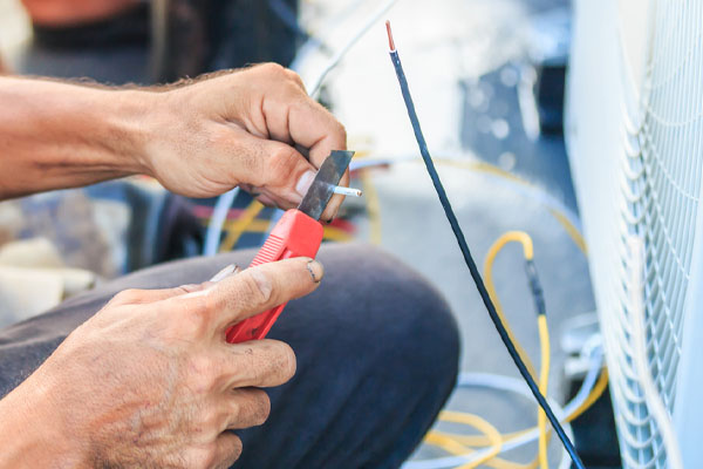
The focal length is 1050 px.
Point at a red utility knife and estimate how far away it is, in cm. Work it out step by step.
Pixel: (293, 239)
Endpoints: (237, 342), (340, 150)
Apparent size = √((340 - 237)² + (342 - 150)²) = 218 px
Actual size ≈ 14.0 cm
Distance from the camera = focal length · actual size / apparent size = 1050 · 14.0 / 218 = 67.4 cm
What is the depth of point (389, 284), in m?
0.880
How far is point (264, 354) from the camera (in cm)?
66.3
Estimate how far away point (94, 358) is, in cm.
64.3
